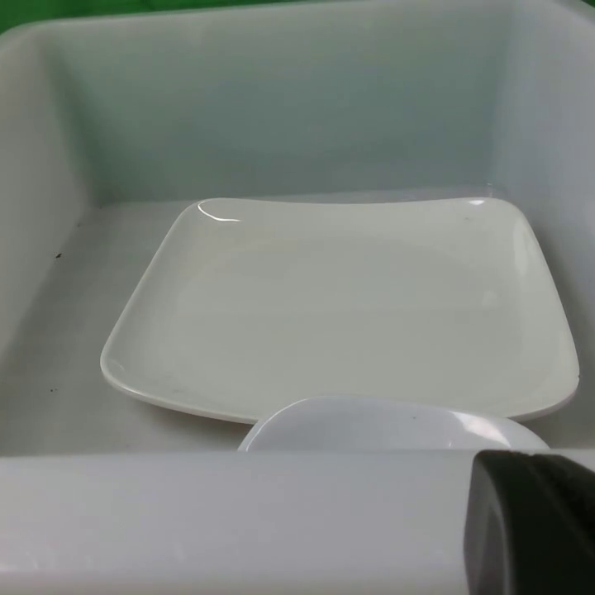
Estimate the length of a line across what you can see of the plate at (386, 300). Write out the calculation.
True size ≈ 25.4 cm
Edge pixels: (124, 310), (562, 310)
Size in pixels = 562 - 124 = 438 px
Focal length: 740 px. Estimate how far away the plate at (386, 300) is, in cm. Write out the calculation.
Depth = focal length · true size / size in pixels = 740 · 25.4 / 438 = 42.9 cm
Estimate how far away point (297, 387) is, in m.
0.395
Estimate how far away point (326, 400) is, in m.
0.323
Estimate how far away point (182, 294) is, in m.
0.487
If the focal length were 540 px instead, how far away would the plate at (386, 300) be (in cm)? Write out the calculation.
Depth = focal length · true size / size in pixels = 540 · 25.4 / 438 = 31.3 cm
